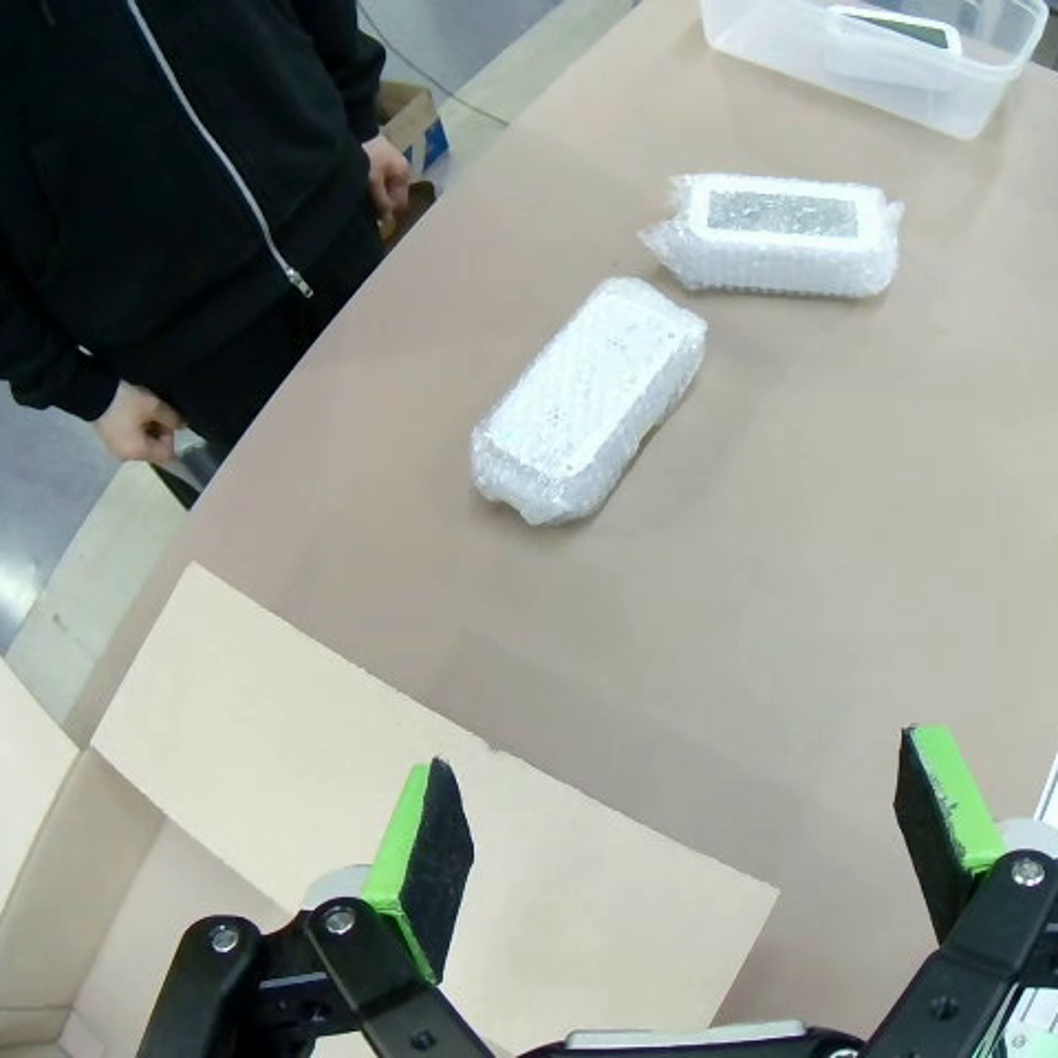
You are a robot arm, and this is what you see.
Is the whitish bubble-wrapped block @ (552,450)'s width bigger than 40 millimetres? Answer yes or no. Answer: Yes.
